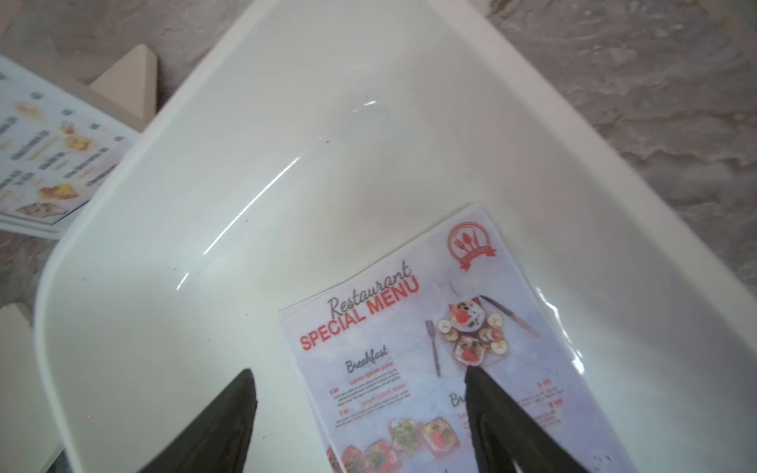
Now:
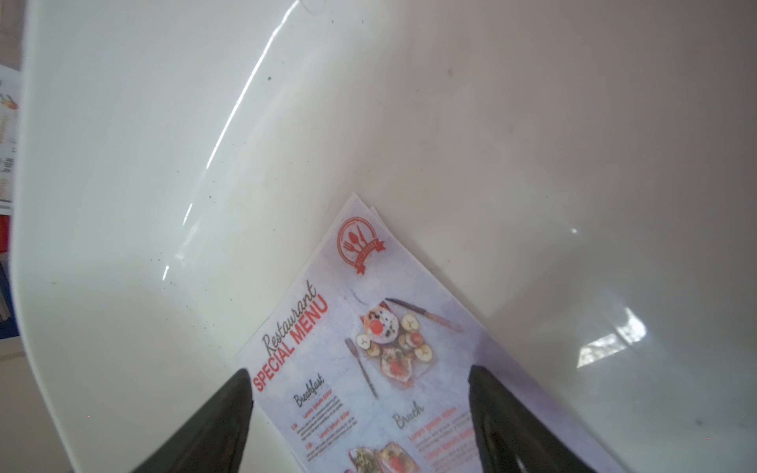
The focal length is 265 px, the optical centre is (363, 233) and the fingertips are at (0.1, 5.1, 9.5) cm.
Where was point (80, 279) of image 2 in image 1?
[108, 281]
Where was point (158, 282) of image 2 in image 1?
[175, 288]
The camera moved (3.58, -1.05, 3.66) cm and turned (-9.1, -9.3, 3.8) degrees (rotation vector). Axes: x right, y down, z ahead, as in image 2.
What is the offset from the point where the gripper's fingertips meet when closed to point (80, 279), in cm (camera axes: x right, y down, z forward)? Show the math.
Same point in image 1: (108, 281)
Lens distortion: small
Corrected for the turn = (108, 281) rotated by (9.1, 9.3, -3.8) degrees = (186, 248)
Disparity in x = 186 − 80 = 106 px
Pixels from centre = 186 − 363 = -177 px
Depth = (focal length × move right − pixels from centre × move ahead) ÷ disparity = (265 × 3.58 − (-177) × 3.66) ÷ 106 = (948.7 − (-647.82)) ÷ 106 = 1596.52 ÷ 106 = 15.1 cm
Right of the camera = (x − centre x) × depth ÷ focal length = (80 − 363) × 15.1 ÷ 265 = -16.1 cm
Down from the camera = (y − centre y) × depth ÷ focal length = (279 − 233) × 15.1 ÷ 265 = 2.6 cm
From the fingertips = (right, down, depth) − fingertips = (-16.1, 2.6, 15.1) − (0.1, 5.1, 9.5) = (-16.2, -2.5, 5.6) cm
Between the fingers? no
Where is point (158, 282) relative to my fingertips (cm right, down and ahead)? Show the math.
Same point in image 1: (175, 288)
Lens distortion: small
Corrected for the turn = (175, 288) rotated by (9.1, 9.3, -3.8) degrees = (239, 252)
Disparity in x = 239 − 158 = 81 px
Pixels from centre = 239 − 363 = -124 px
Depth = (focal length × move right − pixels from centre × move ahead) ÷ disparity = (265 × 3.58 − (-124) × 3.66) ÷ 81 = (948.7 − (-453.84)) ÷ 81 = 1402.54 ÷ 81 = 17.3 cm
Right of the camera ≈ -13.4 cm
Down from the camera ≈ 3.0 cm
From the fingertips = (right, down, depth) − fingertips = (-13.4, 3.0, 17.3) − (0.1, 5.1, 9.5) = (-13.5, -2.1, 7.8) cm
Between the fingers? no
